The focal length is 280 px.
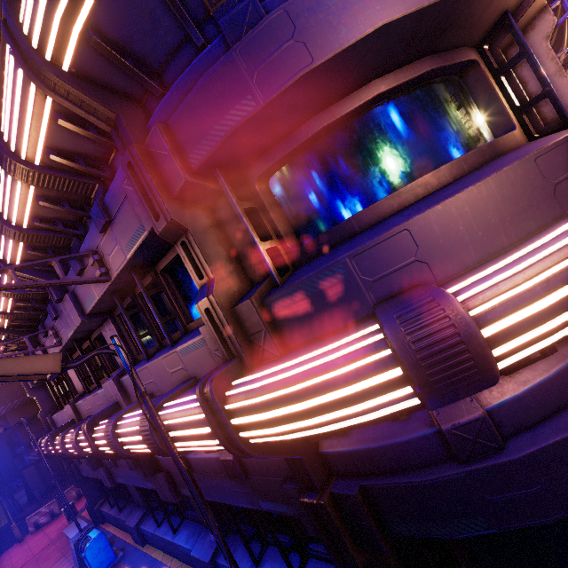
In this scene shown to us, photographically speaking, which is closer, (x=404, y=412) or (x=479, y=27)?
(x=404, y=412)

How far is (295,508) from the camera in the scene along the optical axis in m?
3.85

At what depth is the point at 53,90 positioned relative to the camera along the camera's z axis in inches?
129

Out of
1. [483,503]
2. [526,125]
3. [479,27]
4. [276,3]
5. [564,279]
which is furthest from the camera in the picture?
[526,125]

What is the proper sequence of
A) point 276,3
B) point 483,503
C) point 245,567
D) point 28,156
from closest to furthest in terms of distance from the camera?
point 483,503 → point 276,3 → point 28,156 → point 245,567

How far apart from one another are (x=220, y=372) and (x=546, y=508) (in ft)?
10.8

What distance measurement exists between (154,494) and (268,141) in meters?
9.77

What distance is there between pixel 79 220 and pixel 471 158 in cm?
658

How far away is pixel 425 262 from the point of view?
2.61 meters

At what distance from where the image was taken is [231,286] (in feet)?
11.6

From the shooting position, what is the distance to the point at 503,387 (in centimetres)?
288

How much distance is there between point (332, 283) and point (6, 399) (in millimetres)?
31676

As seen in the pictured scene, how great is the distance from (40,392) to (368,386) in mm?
16958

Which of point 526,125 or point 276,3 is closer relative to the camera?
point 276,3

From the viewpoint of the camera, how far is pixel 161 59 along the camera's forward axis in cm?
340

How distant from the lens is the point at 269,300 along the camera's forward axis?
3.21 metres

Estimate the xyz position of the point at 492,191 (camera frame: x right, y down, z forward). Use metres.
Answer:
(1.87, -0.84, 2.56)

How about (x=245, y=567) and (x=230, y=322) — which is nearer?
(x=230, y=322)

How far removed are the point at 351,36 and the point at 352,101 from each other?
1.98 ft

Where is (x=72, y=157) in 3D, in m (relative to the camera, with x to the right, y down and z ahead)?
(-3.14, -1.88, 4.21)

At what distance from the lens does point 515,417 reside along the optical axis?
280cm

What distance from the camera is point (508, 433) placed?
2.81 metres

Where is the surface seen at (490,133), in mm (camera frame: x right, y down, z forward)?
(2695, -1965, 3709)
